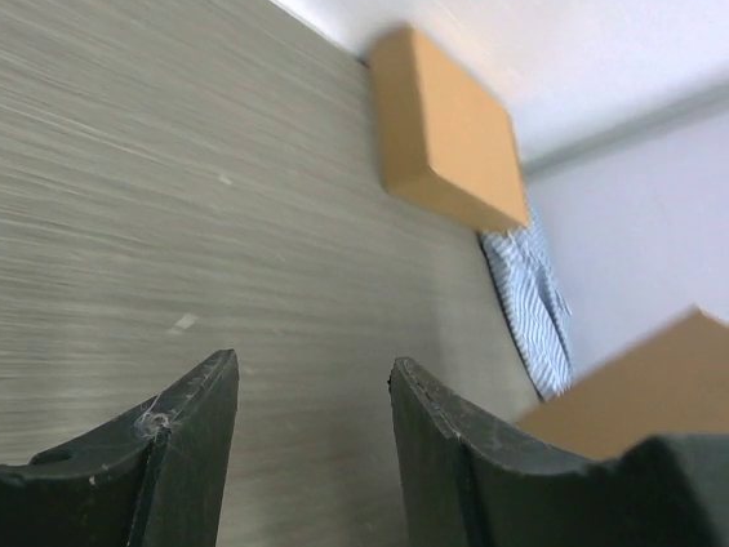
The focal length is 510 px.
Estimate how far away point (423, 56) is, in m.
0.566
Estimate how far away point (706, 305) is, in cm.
73.0
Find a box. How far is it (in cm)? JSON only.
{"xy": [447, 136], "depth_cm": 56.2}
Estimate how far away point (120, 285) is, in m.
0.308
